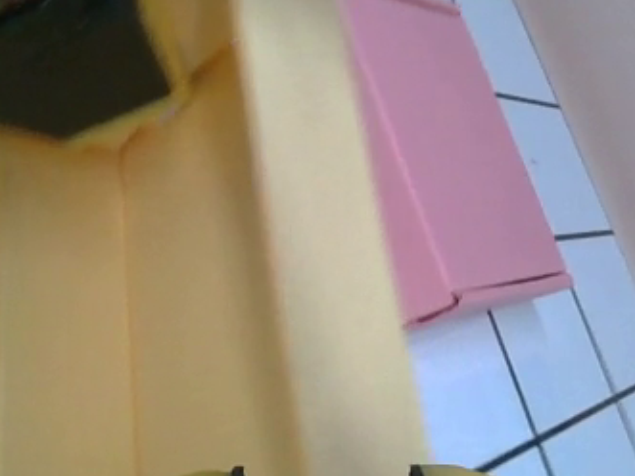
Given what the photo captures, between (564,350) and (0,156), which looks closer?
(0,156)

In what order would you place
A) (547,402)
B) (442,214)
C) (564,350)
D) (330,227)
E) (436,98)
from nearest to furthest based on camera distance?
(330,227), (442,214), (436,98), (547,402), (564,350)

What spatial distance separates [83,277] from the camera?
215 mm

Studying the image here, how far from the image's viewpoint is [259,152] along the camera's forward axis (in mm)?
136

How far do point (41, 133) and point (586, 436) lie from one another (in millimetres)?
324

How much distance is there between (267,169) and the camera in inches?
5.34

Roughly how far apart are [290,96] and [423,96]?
0.633 ft

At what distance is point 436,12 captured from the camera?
0.375 meters

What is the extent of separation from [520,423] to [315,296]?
0.852 ft

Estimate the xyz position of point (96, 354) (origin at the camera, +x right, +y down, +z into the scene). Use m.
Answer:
(-0.061, 0.032, 0.210)

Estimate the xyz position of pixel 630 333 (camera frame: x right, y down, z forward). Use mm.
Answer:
(202, 61, 489)

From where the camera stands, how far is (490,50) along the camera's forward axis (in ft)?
1.671

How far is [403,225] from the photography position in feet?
0.979

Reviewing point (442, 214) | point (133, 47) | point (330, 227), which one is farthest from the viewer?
point (442, 214)

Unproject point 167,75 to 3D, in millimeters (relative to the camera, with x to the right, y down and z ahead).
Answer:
(-36, -39, 181)

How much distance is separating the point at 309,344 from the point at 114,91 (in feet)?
0.287

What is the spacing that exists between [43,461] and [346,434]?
0.100m

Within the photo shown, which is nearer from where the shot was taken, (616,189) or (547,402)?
(547,402)

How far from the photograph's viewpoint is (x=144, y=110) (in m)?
0.191

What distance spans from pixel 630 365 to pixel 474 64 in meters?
0.221

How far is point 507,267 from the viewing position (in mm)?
325

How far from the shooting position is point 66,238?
21.6 cm

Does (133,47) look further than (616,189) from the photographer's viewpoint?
No
